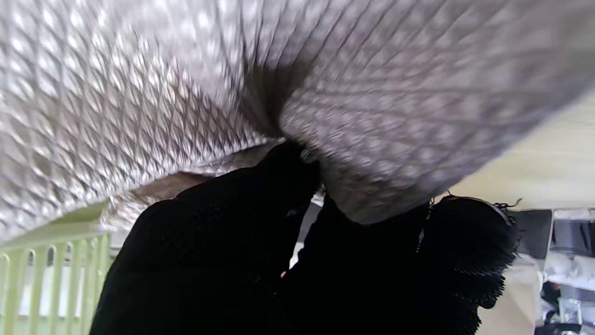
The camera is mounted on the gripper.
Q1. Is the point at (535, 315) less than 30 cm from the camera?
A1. no

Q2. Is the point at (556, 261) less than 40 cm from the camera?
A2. no

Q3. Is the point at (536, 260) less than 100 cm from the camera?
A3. yes

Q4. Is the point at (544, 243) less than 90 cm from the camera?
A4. yes

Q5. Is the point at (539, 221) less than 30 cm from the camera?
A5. no

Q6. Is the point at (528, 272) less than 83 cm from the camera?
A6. yes

